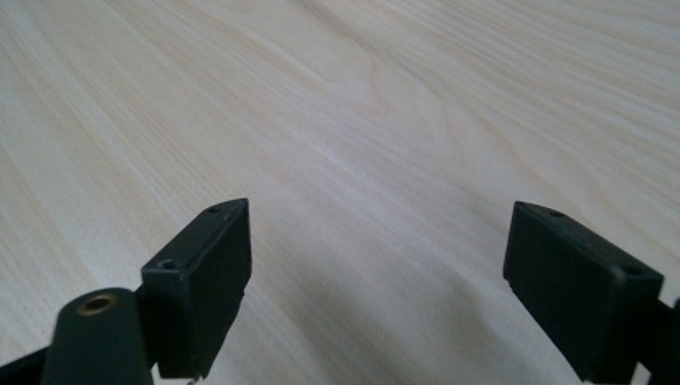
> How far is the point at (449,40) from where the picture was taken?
179 mm
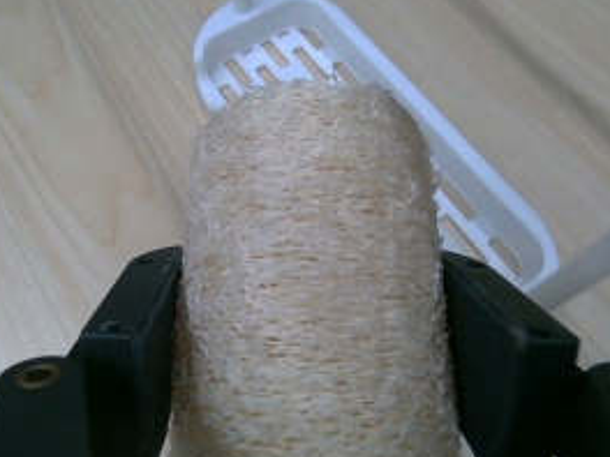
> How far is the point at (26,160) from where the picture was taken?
192 mm
